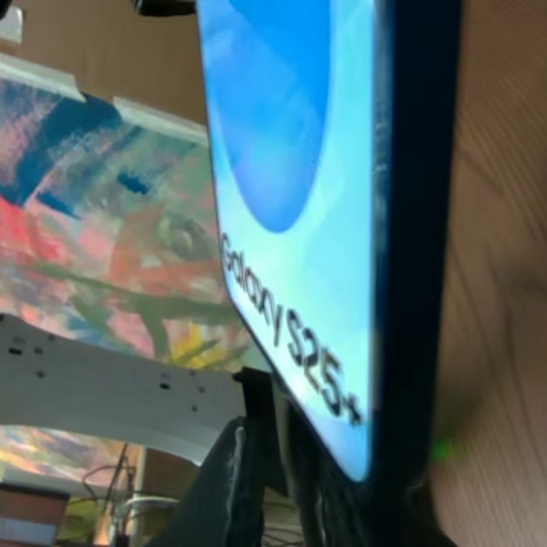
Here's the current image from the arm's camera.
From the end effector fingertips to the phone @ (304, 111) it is 64 millimeters.
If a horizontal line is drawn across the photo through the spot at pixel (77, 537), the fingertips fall above it.
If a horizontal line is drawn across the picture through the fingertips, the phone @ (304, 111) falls above it.
